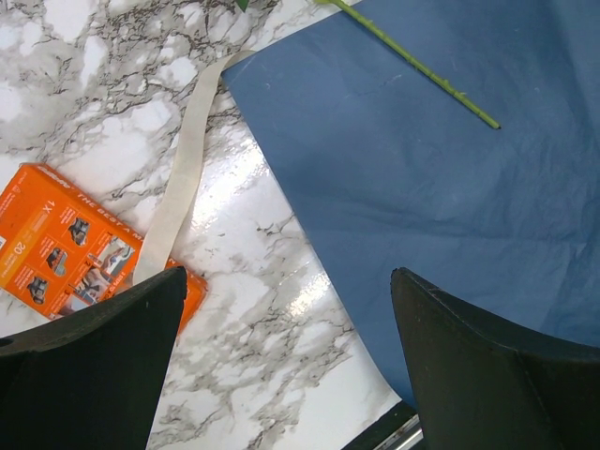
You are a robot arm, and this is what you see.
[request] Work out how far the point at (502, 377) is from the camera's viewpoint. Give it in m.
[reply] Its depth is about 0.068 m.
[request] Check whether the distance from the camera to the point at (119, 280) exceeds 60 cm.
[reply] no
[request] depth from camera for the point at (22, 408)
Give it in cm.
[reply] Around 6.3 cm.
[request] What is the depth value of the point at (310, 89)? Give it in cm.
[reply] The point at (310, 89) sits about 30.4 cm away.
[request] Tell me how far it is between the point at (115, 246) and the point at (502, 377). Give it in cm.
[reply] I'd say 30.1 cm.
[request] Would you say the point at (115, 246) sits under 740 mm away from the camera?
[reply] yes
